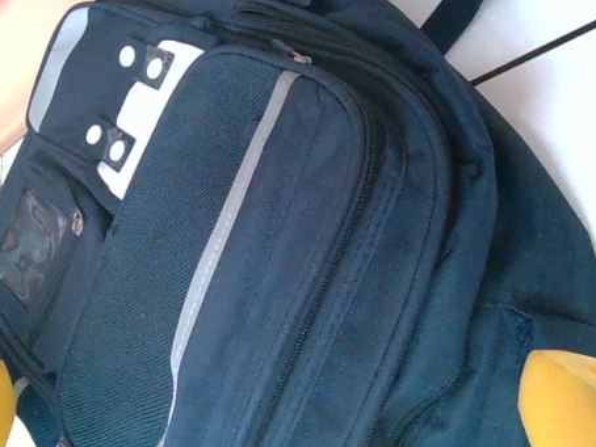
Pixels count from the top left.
Operator: What's the distance to point (382, 433) from the camera position?
Robot: Approximately 7.8 inches
Operator: Range to the backpack at (265, 214)?
Robot: Approximately 8.7 inches
Operator: I'd like the distance from the camera to point (236, 408).
Robot: Approximately 8.7 inches
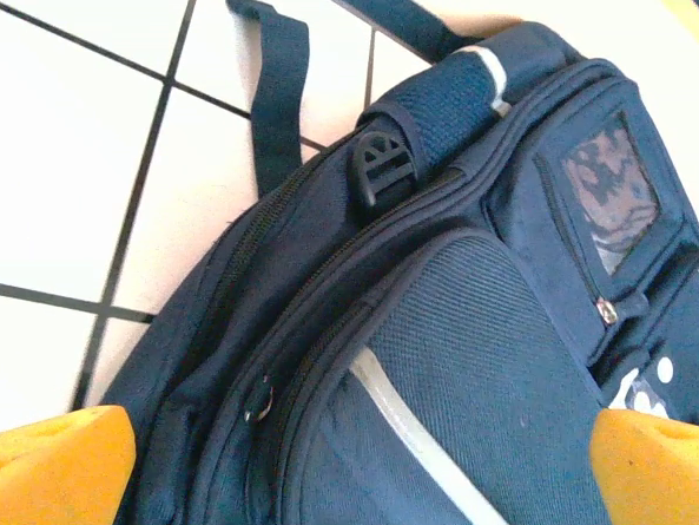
Operator: What's the distance to the backpack strap at (281, 83) from the camera position?
Robot: Approximately 8.8 inches
Operator: Range to point (358, 294)?
Robot: Approximately 6.3 inches
Operator: I'd like the distance from the camera to point (360, 302).
Robot: Approximately 6.0 inches
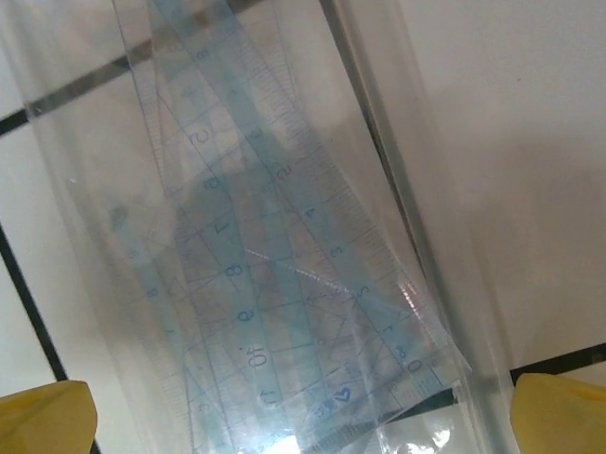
Operator: What's the distance to point (265, 8) from the camera position?
Robot: Approximately 3.8 inches
Operator: Range to point (355, 320)?
Robot: Approximately 3.9 inches
Operator: I'd like the distance from the camera to point (45, 221).
Robot: Approximately 4.2 inches
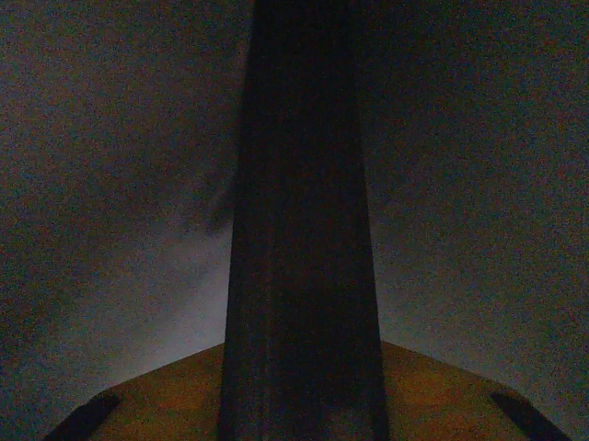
Operator: What's the distance to point (324, 222) from the camera position?
Robot: Approximately 2.9 inches
Operator: Range to point (318, 114)?
Robot: Approximately 3.2 inches
Operator: I'd like the distance from the camera to the dark oblong pencil case at (299, 258).
Robot: Approximately 2.7 inches
